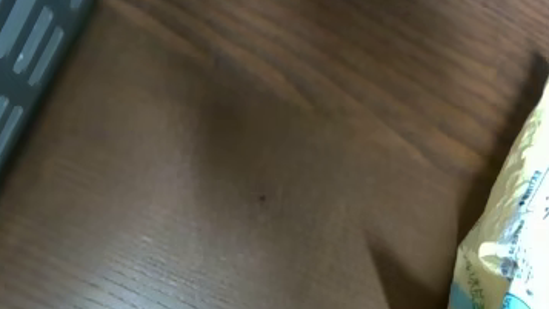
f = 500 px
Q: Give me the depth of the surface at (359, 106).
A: 27.8 cm
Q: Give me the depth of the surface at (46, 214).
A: 25.2 cm
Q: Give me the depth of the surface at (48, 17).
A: 19.3 cm
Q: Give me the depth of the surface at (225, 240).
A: 26.0 cm
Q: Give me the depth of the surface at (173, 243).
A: 25.7 cm
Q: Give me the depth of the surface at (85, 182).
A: 25.6 cm
